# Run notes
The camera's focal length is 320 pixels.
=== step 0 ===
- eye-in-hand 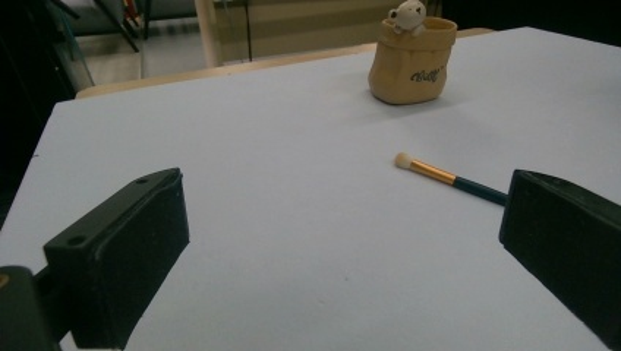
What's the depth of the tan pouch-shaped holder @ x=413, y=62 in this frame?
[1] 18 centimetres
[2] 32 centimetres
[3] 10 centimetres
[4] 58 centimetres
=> [2] 32 centimetres
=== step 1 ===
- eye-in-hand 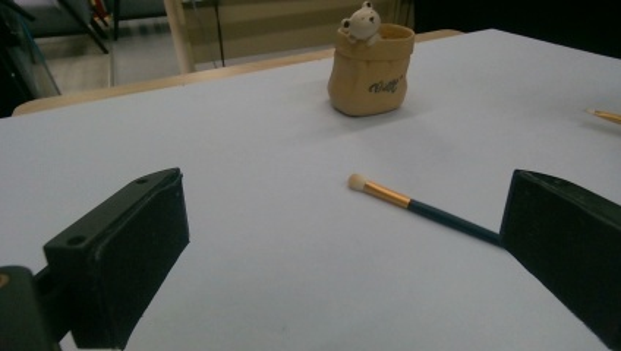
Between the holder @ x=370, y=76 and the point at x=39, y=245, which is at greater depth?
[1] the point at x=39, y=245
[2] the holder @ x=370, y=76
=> [2] the holder @ x=370, y=76
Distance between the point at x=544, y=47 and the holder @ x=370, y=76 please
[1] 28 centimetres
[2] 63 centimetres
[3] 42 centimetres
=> [3] 42 centimetres
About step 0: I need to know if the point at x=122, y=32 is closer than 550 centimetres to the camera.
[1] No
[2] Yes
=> [2] Yes
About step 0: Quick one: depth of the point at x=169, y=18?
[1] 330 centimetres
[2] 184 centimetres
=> [1] 330 centimetres
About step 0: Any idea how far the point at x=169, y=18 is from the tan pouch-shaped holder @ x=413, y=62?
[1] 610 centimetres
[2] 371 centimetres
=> [2] 371 centimetres
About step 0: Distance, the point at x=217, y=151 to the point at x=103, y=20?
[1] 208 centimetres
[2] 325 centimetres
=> [2] 325 centimetres
